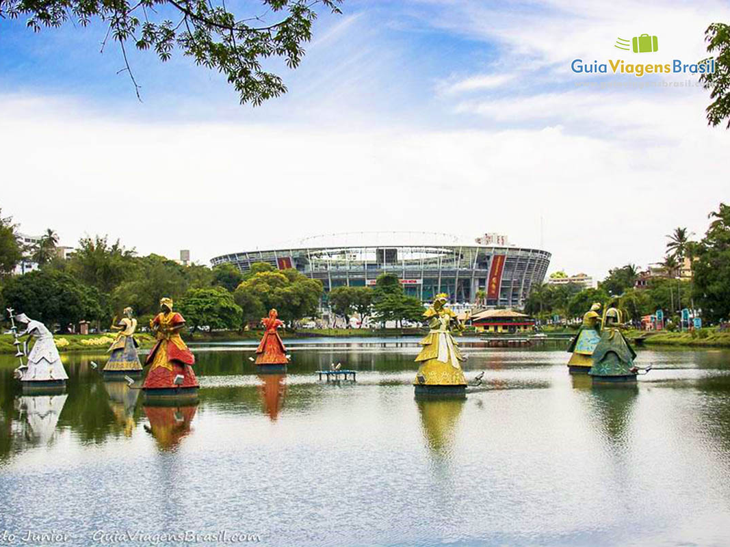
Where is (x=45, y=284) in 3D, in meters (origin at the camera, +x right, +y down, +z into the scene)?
(-23.26, 0.77, 58.12)

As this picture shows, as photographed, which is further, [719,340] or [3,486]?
[719,340]

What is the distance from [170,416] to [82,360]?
1059 inches

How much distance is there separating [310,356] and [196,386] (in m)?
25.2

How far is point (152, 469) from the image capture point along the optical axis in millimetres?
12939

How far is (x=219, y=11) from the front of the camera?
8.87 m

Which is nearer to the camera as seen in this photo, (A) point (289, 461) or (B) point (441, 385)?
(A) point (289, 461)

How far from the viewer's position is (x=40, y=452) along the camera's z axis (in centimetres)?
1454

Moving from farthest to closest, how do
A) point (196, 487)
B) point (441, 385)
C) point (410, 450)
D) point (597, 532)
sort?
point (441, 385), point (410, 450), point (196, 487), point (597, 532)

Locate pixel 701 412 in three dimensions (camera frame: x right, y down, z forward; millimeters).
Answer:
(8104, 3354, 19564)

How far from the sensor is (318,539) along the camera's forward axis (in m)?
9.31

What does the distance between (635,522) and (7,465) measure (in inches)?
390

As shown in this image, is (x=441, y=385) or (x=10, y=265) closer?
(x=441, y=385)

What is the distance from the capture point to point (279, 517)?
10.2 metres

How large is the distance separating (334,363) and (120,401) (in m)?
18.5

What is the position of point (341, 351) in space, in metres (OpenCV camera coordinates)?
(-1.67, 5.39, 55.82)

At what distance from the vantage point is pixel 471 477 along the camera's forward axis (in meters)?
12.2

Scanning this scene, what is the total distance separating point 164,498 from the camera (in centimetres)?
1107

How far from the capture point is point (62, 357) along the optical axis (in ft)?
153

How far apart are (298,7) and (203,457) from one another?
8.28 meters

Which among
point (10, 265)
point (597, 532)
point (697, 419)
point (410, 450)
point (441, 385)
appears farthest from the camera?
point (10, 265)

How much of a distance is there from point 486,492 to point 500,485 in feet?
1.57

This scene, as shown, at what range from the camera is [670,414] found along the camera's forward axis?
19.2 metres
